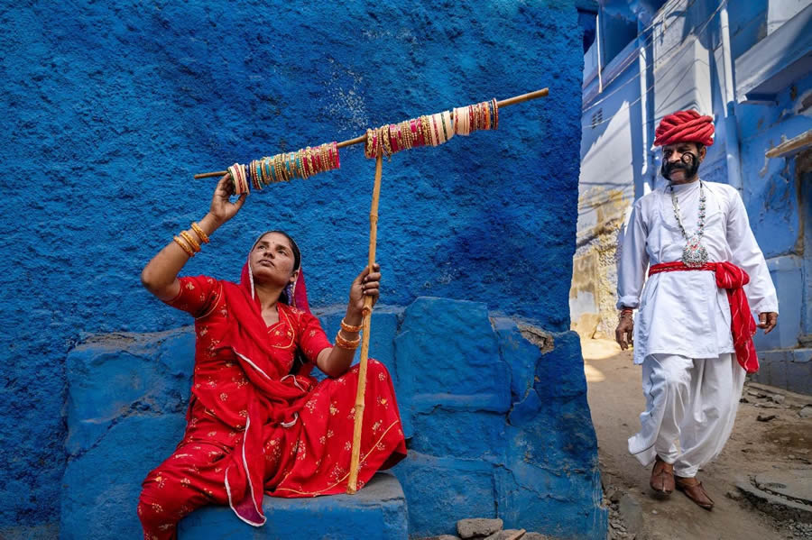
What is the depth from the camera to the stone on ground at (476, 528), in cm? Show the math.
Edge pixels: (456, 529), (503, 527)
True size across the line of sight ≈ 20.8 cm
Size in pixels = √((503 - 456)² + (529 - 527)²) = 47 px
Focal length ≈ 580 px
Distance from the camera = focal length × true size / size in pixels = 580 × 20.8 / 47 = 256.7 cm
